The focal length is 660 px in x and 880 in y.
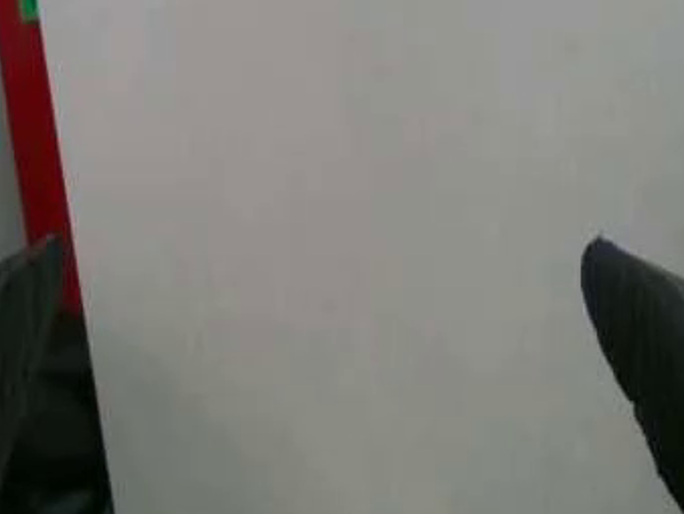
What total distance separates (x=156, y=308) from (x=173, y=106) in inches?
4.51

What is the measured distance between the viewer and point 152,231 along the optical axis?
1.502 feet

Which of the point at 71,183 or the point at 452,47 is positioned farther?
the point at 71,183

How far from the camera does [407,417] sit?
1.459ft

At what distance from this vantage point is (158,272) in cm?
46.4

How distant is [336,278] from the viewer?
1.419 ft

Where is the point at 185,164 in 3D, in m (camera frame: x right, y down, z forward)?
(-0.107, -0.047, 0.440)

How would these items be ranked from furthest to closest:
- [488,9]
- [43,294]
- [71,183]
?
[71,183] → [488,9] → [43,294]

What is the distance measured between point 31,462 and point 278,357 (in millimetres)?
200

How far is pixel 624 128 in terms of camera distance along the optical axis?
37.2 centimetres

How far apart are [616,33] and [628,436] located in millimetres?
178

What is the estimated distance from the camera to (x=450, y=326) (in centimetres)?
42.2

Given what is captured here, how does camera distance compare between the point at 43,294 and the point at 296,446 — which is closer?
the point at 43,294

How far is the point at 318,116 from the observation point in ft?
1.346

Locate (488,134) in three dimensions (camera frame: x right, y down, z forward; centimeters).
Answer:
(8.4, -5.3, 38.9)

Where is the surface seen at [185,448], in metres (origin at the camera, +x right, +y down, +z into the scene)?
(-0.120, 0.111, 0.495)

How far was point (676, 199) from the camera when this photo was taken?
37.4 centimetres

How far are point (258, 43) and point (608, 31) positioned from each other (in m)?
0.198

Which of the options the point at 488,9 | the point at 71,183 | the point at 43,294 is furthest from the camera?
the point at 71,183

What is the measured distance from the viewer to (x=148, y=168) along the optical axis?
1.464ft

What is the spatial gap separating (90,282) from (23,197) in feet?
0.734

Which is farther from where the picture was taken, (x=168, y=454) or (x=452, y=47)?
(x=168, y=454)

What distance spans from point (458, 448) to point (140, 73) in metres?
0.282
